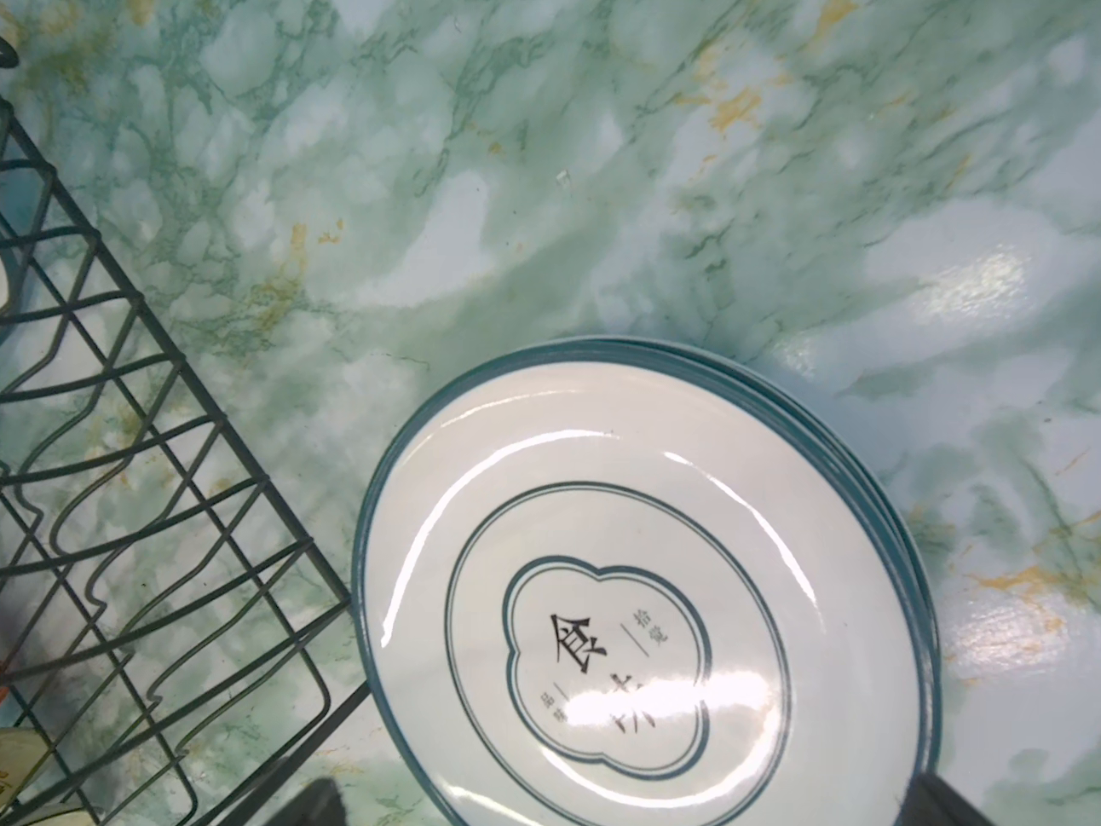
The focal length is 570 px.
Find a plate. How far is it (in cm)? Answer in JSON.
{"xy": [652, 636], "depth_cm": 17.8}
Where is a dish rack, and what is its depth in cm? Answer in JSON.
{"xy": [77, 593], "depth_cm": 33.1}
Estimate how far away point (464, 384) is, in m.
0.158
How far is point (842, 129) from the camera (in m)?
0.145
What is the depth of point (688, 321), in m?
0.171
